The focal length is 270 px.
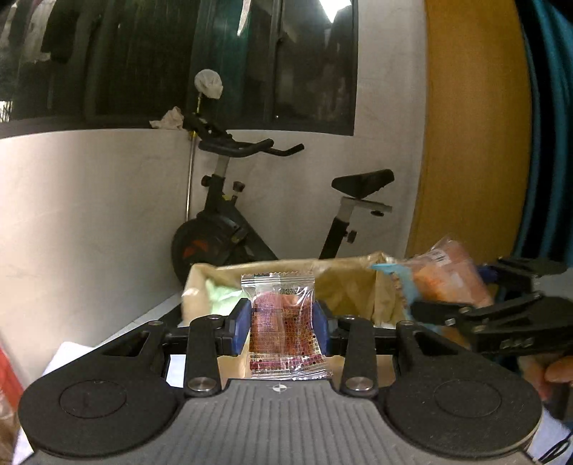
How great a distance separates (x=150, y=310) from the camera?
133.1 cm

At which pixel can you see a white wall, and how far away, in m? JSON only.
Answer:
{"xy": [90, 215], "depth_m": 0.913}

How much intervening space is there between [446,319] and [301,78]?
1.420 meters

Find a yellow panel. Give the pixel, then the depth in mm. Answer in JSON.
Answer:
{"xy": [473, 125], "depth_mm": 492}

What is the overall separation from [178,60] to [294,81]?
745 millimetres

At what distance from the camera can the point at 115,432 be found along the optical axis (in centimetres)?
3.7

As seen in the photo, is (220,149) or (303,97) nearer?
(220,149)

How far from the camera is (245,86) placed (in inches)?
56.84

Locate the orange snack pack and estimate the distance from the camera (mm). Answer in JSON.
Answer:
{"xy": [448, 275], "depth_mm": 185}

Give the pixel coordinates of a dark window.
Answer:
(215, 54)

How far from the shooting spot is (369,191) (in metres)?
0.881

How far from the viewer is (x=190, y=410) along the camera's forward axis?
5.0cm

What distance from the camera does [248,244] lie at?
1.191 metres

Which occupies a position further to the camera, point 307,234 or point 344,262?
point 307,234

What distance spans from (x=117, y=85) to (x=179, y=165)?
0.586 meters

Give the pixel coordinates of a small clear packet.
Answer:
(287,324)

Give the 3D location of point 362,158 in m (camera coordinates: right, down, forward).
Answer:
(0.368, -0.379, 1.161)

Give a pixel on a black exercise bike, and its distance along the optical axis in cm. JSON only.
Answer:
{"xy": [237, 224], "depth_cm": 117.4}

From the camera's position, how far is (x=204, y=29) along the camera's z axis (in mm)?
1336

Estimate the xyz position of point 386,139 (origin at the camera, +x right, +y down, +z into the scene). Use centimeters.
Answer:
(47.2, -46.3, 110.0)

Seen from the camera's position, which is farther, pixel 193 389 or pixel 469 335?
pixel 469 335

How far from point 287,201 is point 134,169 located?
0.778 metres

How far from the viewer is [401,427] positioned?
4.2 cm
